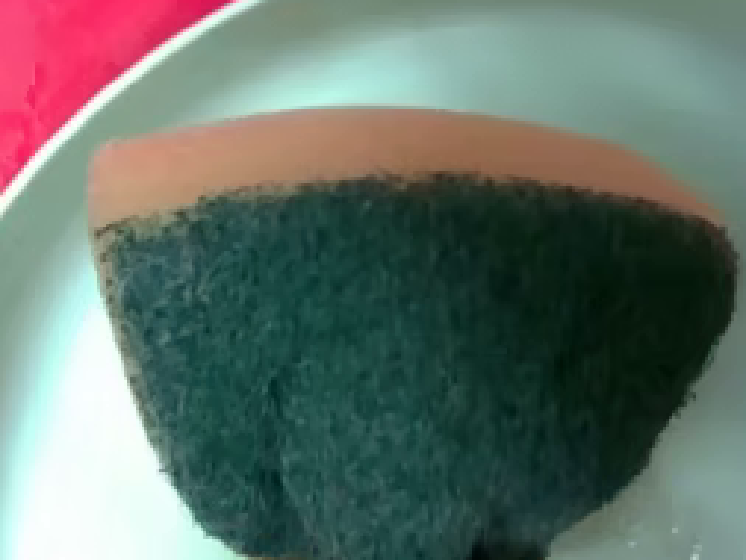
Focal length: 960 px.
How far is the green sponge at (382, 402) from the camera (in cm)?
9.0
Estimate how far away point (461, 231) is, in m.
0.084
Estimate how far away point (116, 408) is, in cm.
13.4
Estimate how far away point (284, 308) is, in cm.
8.3
